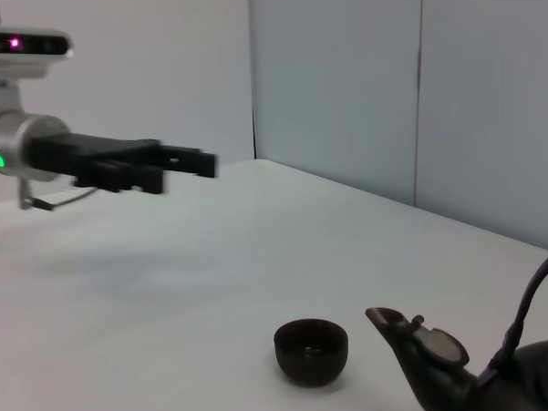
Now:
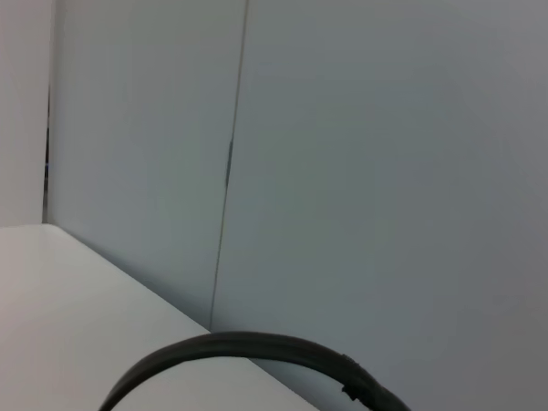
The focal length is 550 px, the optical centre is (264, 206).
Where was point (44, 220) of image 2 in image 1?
[255, 156]
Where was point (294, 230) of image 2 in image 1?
[485, 107]
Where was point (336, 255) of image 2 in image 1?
[527, 118]
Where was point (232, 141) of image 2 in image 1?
[419, 48]
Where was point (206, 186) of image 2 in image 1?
[399, 91]
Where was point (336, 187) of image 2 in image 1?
[520, 61]
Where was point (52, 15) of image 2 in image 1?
out of view
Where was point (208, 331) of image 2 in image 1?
[415, 207]
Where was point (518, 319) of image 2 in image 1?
out of view
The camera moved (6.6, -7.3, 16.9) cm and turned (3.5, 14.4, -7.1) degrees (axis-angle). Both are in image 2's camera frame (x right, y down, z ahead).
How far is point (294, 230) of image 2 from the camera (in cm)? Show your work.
In image 1: (485, 107)
Lens distortion: small
With the camera's turn undone = (485, 107) rotated by (-3.5, -14.4, 7.1) degrees = (343, 165)
Shift in y = 165 - 230 = -65 px
Pixels from centre = 165 - 206 = -41 px
Depth = (focal length * move down - pixels from centre * move ahead) / shift = (550 * (-7.3) - (-41) * 16.9) / (-65) = (-4015 - (-692.9)) / (-65) = -3322.1 / (-65) = 51.1 cm
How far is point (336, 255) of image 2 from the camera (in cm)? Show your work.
In image 1: (527, 118)
Lens distortion: small
With the camera's turn undone = (527, 118) rotated by (-3.5, -14.4, 7.1) degrees = (378, 180)
Shift in y = 180 - 255 = -75 px
Pixels from centre = 180 - 206 = -26 px
Depth = (focal length * move down - pixels from centre * move ahead) / shift = (550 * (-7.3) - (-26) * 16.9) / (-75) = (-4015 - (-439.4)) / (-75) = -3575.6 / (-75) = 47.7 cm
